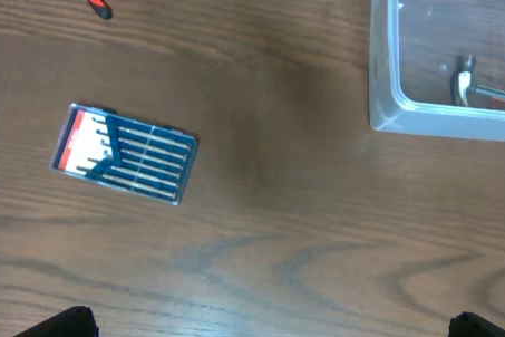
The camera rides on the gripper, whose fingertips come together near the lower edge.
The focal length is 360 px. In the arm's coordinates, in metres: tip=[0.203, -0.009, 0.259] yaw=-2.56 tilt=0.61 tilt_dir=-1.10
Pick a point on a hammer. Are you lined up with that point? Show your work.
Hammer: at (466, 85)
Going straight down, the gripper lands at: (251, 274)
Error right in the picture ≈ 0.231 m
Error up in the picture ≈ 0.205 m
Picture right, in the arm's axes = (cos(yaw), sin(yaw)) = (cos(-2.56), sin(-2.56)) = (-0.836, -0.549)
Picture up, in the arm's axes = (-sin(yaw), cos(yaw)) = (0.549, -0.836)
Move = error right × picture right + error up × picture up = 0.231 × (-0.836, -0.549) + 0.205 × (0.549, -0.836) = (-0.081, -0.298) m
Goal = tip + move = (0.203, -0.009) + (-0.081, -0.298) = (0.122, -0.307) m
Length of the move = √((-0.081)² + (-0.298)²) = 0.309 m
Lined up (within 0.02 m)? 0.309 ≥ 0.02, so no
